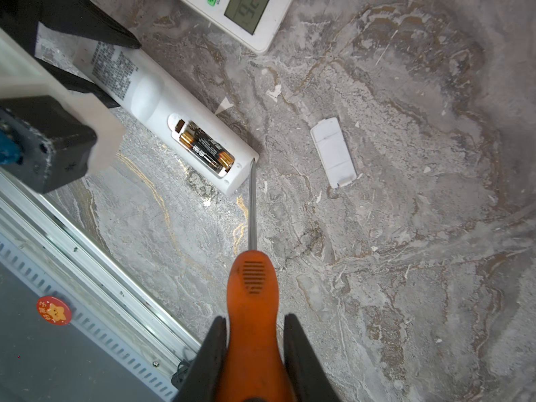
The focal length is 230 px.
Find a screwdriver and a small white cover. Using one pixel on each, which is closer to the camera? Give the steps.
Screwdriver: pixel (254, 380), depth: about 6.5 cm
Small white cover: pixel (326, 132), depth: about 20.6 cm
Compare the depths: 6.5 < 20.6
Closer to the camera: screwdriver
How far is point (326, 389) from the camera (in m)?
0.06
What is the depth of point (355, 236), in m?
0.24
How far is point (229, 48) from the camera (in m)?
0.20
